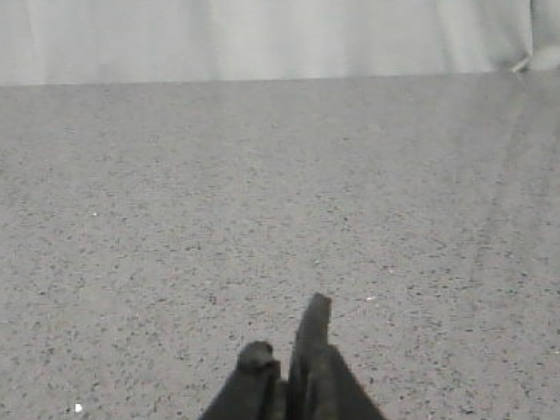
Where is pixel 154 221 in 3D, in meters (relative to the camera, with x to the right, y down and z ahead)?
(-0.084, 0.008, 0.482)

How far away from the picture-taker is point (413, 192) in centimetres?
51.3

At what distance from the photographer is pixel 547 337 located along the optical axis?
0.353 metres

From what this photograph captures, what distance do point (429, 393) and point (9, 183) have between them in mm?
369

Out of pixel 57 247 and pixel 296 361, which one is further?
pixel 57 247

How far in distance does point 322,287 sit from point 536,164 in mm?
243

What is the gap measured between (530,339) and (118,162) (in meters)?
0.357

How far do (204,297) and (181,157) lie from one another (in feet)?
0.705

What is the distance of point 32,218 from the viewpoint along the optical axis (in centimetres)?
49.2

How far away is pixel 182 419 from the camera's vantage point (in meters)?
0.308

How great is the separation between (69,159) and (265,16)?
281 mm

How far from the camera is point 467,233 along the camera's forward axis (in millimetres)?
455

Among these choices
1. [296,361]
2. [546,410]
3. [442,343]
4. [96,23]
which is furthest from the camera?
[96,23]

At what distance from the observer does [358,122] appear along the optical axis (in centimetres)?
64.9

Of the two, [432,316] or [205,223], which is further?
[205,223]

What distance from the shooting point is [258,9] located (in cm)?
75.4

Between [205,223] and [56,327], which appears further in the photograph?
[205,223]

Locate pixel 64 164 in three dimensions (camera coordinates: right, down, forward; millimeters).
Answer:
(-172, -36, 577)

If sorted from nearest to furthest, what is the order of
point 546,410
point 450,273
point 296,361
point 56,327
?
point 296,361 → point 546,410 → point 56,327 → point 450,273

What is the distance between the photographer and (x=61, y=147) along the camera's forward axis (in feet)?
2.011

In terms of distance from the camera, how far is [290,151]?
0.589 metres

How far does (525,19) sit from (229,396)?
2.450ft

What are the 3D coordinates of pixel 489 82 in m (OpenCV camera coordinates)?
(0.219, -0.134, 0.748)
